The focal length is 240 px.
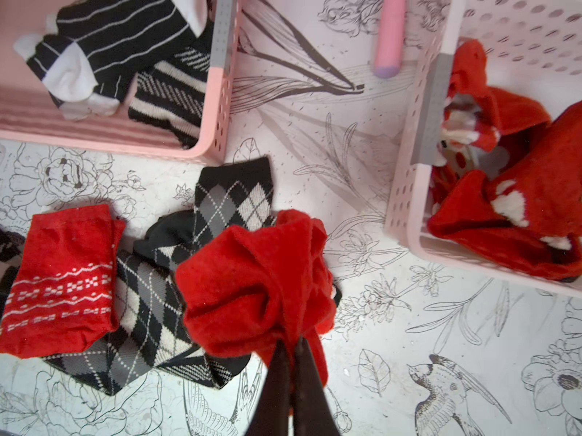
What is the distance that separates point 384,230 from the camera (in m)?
0.26

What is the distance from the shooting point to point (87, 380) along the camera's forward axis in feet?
0.68

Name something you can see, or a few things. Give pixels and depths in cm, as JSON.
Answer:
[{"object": "bunched red sock", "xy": [250, 279], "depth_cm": 8.7}]

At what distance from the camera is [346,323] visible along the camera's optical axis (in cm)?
26.4

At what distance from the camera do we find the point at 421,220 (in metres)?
0.18

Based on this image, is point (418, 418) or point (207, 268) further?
point (418, 418)

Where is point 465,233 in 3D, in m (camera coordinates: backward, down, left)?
(-0.222, 0.013, -0.158)

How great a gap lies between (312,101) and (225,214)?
14.6 cm

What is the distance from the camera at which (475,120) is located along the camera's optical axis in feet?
0.70

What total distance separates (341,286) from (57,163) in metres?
0.33

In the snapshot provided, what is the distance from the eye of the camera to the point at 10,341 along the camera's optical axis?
194 millimetres

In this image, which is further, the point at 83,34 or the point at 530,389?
the point at 530,389

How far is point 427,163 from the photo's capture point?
180 mm

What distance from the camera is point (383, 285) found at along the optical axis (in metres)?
0.27

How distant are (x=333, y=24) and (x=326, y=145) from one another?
0.12 m

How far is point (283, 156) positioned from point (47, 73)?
0.802 ft

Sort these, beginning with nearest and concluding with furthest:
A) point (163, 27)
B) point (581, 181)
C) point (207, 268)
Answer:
point (207, 268) < point (581, 181) < point (163, 27)

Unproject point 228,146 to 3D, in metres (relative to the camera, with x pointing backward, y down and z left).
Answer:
(-0.261, -0.072, 0.067)
